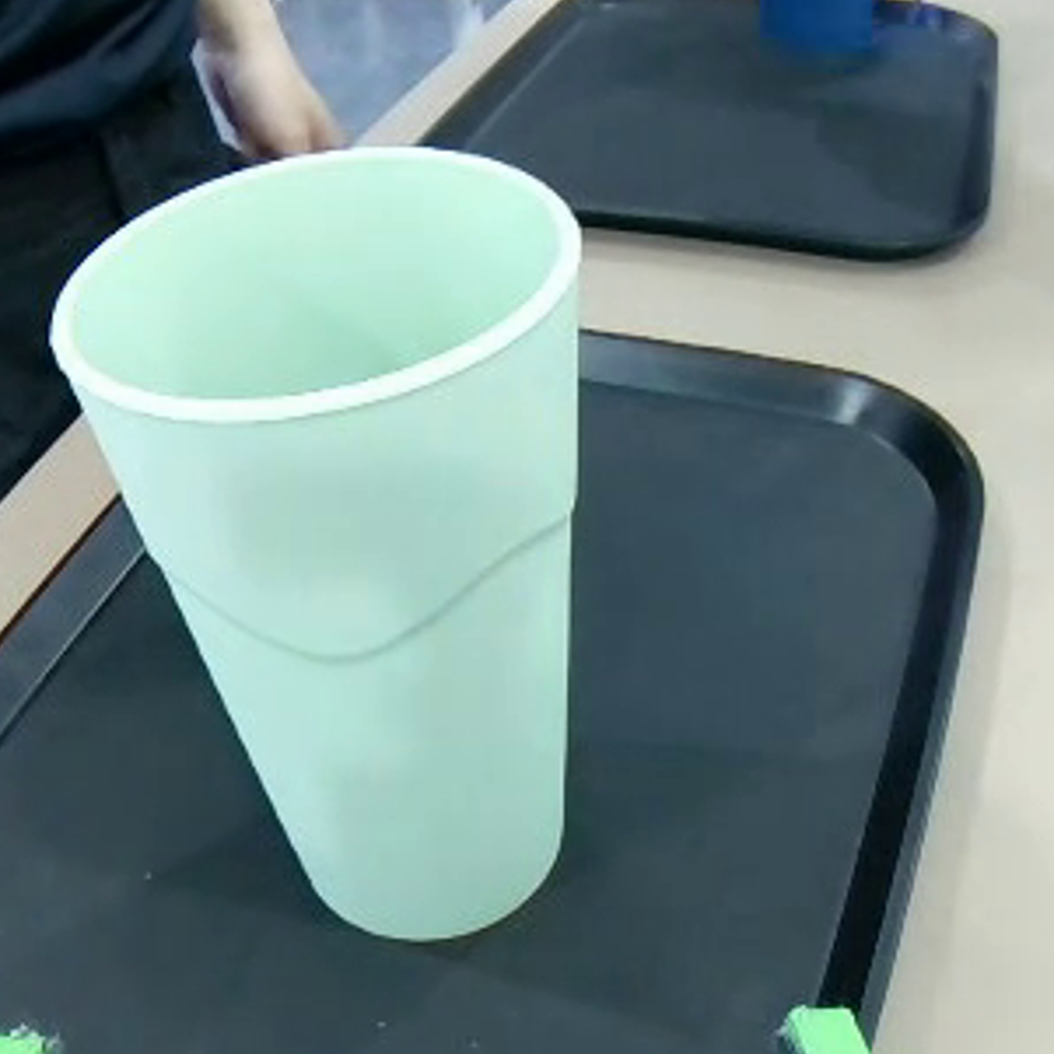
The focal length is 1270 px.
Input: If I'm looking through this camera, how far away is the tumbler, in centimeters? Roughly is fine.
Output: I'd say 19 cm.
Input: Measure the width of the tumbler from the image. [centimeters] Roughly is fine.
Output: 7 cm
